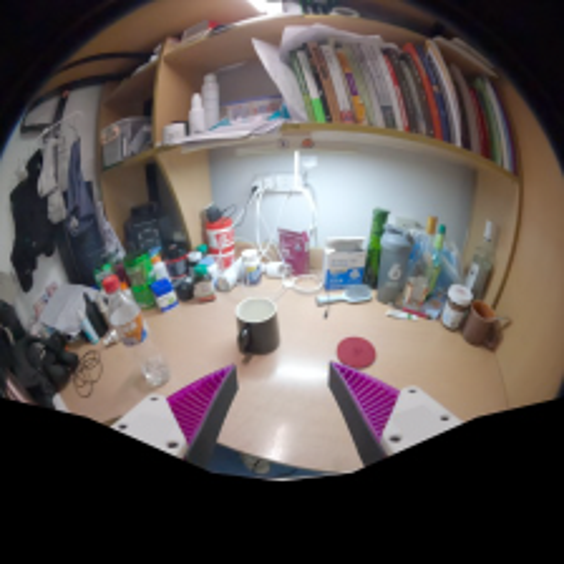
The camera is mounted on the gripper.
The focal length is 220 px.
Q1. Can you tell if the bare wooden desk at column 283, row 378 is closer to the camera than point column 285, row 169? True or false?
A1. true

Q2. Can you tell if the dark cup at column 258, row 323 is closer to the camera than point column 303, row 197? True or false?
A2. true

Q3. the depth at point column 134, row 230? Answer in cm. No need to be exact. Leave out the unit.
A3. 66

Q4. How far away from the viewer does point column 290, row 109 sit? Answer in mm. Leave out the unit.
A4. 374

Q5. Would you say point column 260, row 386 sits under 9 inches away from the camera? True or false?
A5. false

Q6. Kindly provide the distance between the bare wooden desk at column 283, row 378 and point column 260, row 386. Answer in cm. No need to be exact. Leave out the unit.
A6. 5

